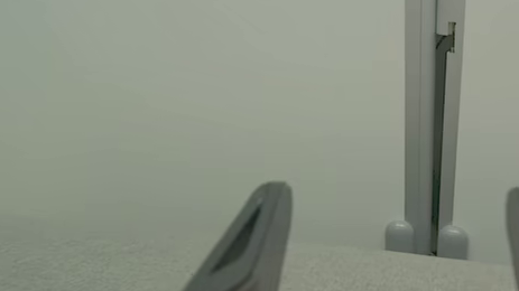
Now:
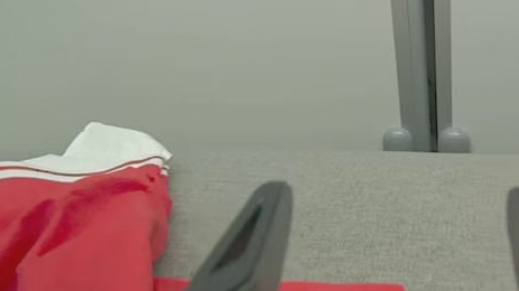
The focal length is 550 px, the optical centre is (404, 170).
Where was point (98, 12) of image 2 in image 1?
[132, 90]
